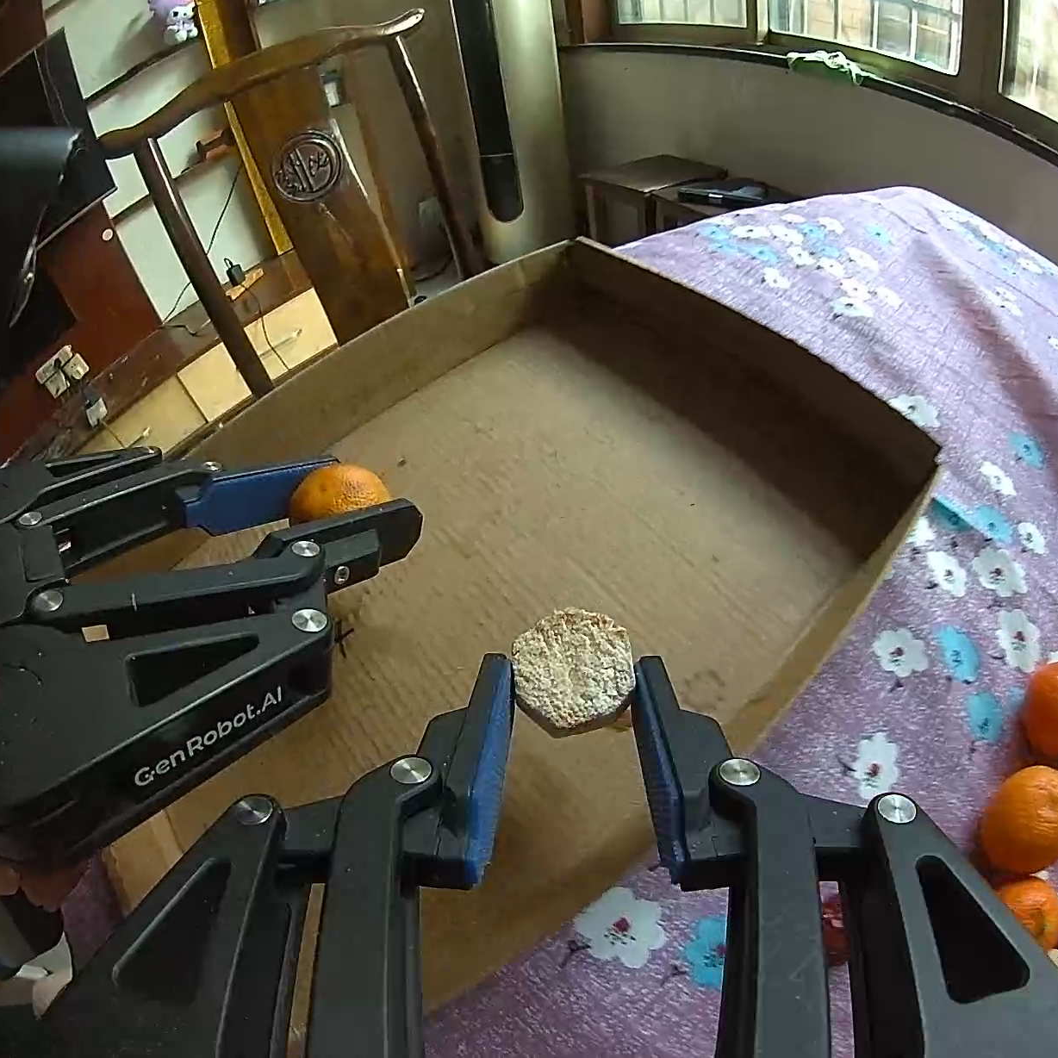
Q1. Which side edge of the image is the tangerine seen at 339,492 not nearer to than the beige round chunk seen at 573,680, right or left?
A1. Right.

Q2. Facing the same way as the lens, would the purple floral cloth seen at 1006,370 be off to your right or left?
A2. Right.

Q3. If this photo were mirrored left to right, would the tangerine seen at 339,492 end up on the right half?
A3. Yes.

